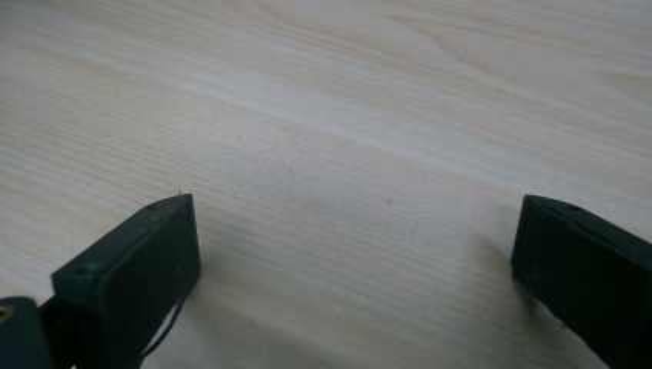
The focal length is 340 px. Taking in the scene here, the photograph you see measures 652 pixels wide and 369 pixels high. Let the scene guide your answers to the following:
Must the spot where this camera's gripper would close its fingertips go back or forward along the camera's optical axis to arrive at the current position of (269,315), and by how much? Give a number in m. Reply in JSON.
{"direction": "back", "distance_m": 0.020}

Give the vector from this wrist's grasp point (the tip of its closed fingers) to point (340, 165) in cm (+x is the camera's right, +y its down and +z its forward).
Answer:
(-0.4, -1.3, 0.2)

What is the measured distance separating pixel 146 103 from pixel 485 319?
13.6cm

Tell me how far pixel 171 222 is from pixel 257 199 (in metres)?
0.039

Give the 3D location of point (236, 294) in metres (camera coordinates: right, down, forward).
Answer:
(-0.025, 0.031, 0.095)

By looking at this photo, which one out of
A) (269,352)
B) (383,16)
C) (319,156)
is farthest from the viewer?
(383,16)

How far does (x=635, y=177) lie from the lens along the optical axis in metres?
0.112

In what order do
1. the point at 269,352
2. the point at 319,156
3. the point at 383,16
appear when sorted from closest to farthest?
the point at 269,352
the point at 319,156
the point at 383,16

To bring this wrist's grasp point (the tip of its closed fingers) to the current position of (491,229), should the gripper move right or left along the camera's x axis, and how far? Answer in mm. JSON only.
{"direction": "right", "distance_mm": 43}

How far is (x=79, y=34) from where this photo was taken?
0.145m

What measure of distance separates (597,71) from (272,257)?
0.478ft

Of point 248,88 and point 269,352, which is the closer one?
point 269,352

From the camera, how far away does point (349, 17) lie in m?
0.149

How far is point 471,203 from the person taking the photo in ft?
0.353

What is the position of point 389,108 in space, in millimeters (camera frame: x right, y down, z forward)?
(24, -28, 125)

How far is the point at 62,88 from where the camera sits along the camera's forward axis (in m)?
0.130

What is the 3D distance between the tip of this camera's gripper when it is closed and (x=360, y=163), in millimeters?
14

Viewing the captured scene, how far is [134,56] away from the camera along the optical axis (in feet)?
0.454

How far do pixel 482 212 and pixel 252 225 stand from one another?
73 mm

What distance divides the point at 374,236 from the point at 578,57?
0.118m

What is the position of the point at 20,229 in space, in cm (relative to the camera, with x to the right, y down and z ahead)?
(-9.5, 1.4, 10.4)

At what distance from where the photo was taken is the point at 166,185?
0.111 m

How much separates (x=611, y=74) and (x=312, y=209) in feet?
0.431

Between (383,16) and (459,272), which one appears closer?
(459,272)

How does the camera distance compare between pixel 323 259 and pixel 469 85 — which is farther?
pixel 469 85

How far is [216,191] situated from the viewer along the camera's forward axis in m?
0.110

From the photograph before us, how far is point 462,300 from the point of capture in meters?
0.094
